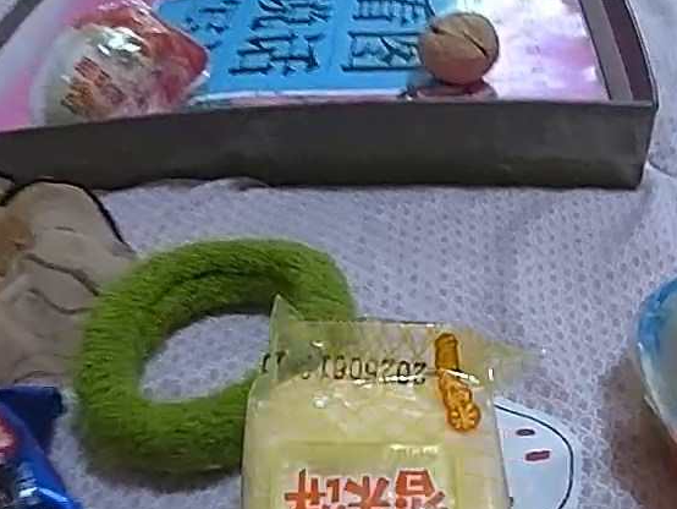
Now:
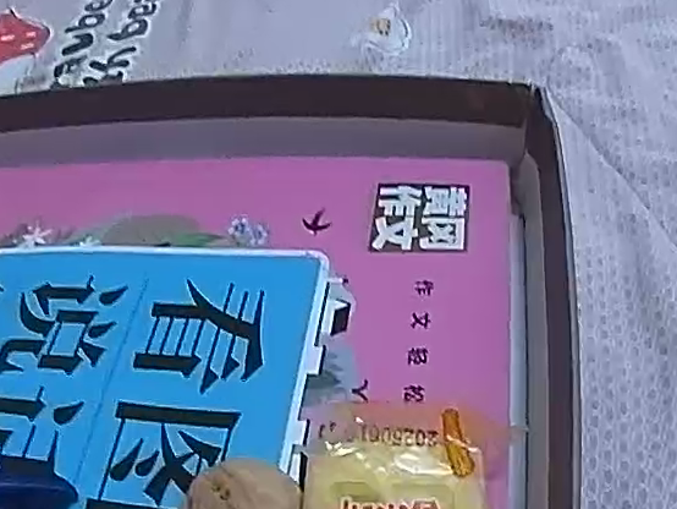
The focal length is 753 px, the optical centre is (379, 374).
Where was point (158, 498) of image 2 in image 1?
[389, 62]
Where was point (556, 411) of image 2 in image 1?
[612, 5]
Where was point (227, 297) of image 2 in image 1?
out of view
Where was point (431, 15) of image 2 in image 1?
out of view
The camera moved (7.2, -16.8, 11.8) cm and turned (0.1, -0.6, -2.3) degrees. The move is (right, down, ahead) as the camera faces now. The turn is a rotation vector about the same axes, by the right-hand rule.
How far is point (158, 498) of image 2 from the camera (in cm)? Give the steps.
In image 1: (389, 62)
Lens distortion: too large to triangulate
Depth ≈ 19.0 cm
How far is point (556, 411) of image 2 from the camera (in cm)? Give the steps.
In image 1: (612, 5)
Lens distortion: too large to triangulate
Depth ≈ 17.5 cm
